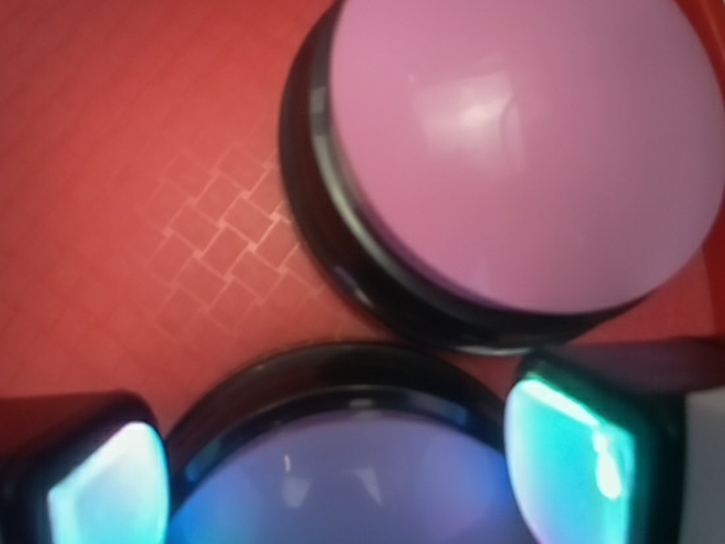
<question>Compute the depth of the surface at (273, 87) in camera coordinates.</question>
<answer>Around 105mm.</answer>
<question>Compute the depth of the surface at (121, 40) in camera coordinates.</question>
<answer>Around 99mm.</answer>
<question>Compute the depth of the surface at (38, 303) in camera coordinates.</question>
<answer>Around 95mm.</answer>
